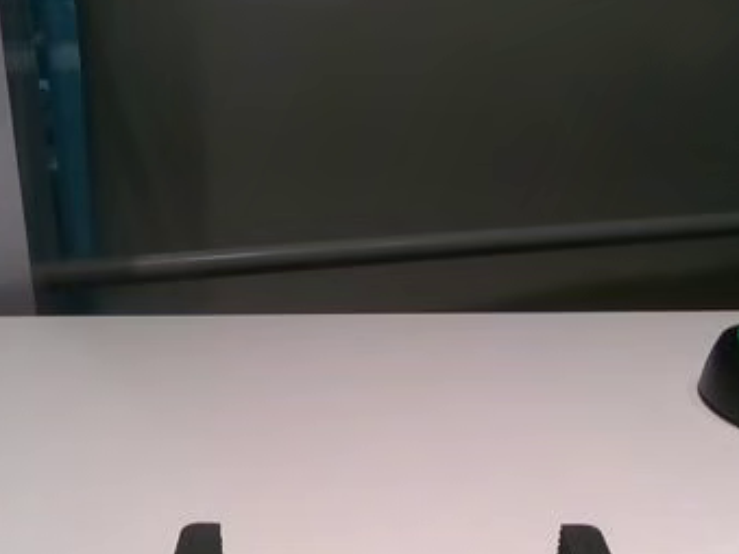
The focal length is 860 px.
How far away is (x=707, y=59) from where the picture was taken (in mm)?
991

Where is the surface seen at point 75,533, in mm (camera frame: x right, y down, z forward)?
(-112, 97, 316)

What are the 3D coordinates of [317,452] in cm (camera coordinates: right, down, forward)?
(-2.3, 7.8, 37.7)

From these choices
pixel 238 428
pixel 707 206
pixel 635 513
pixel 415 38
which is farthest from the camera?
pixel 707 206

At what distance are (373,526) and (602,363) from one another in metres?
0.201

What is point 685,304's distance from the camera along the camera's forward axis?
3.610ft

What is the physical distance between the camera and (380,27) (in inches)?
35.17

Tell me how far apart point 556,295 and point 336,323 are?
0.597 meters

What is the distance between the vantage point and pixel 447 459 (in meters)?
0.377

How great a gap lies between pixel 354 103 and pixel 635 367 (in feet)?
1.723

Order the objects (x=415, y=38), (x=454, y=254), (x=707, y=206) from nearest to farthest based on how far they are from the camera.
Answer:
(x=454, y=254)
(x=415, y=38)
(x=707, y=206)

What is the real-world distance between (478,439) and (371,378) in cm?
7.8

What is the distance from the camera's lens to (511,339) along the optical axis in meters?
0.504

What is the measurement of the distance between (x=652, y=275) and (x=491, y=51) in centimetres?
35.9

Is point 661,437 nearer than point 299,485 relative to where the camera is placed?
No

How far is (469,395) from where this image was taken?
435mm

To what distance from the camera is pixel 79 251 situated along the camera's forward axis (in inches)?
35.71

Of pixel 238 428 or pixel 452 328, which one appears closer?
pixel 238 428

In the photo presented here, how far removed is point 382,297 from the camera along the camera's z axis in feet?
3.290

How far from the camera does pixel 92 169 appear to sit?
88.1 cm

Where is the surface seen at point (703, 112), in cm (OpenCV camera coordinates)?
(38.8, -19.1, 101.3)

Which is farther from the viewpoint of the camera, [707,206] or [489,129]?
[707,206]

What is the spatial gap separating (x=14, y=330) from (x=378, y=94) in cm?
53.1
